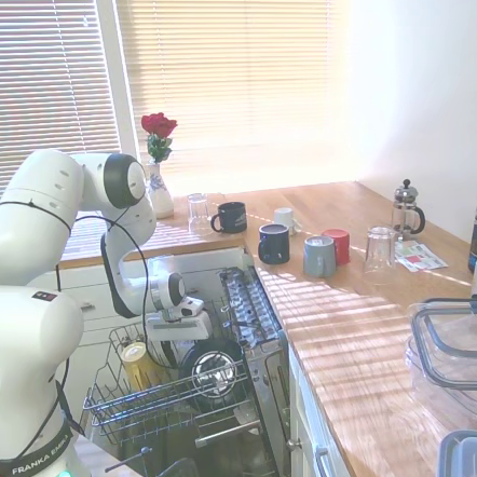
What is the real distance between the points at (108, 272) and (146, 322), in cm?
28.0
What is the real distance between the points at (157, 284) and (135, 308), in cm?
8.1
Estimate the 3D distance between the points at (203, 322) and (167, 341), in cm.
15.0
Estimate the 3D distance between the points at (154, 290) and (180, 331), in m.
0.202
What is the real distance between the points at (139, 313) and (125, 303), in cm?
4.8
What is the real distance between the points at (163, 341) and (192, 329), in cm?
11.5
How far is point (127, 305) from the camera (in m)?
1.059
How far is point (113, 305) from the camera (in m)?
1.061
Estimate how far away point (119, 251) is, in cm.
95.8
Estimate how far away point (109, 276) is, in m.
1.010
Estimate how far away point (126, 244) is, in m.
0.941
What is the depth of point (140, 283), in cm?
107.2
